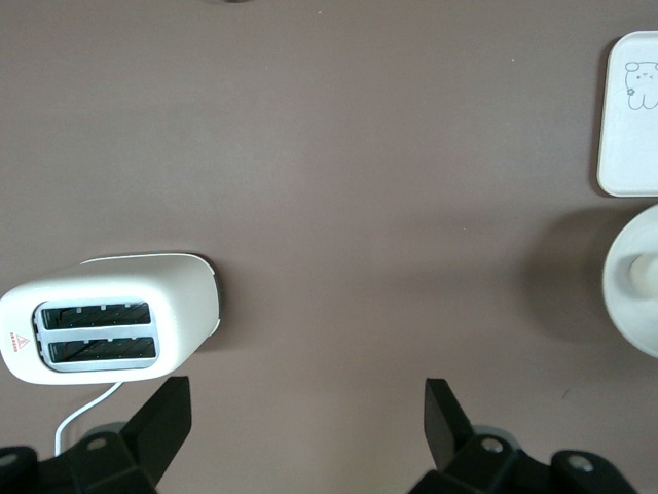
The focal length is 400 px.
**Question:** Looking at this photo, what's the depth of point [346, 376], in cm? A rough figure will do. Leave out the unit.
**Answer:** 63

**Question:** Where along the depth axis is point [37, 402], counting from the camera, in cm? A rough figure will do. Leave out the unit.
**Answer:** 64

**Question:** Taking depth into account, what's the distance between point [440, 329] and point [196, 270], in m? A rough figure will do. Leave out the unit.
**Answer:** 0.37

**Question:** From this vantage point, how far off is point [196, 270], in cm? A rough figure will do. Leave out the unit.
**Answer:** 56

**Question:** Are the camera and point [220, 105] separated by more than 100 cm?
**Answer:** No

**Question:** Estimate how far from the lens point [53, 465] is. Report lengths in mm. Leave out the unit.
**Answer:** 106

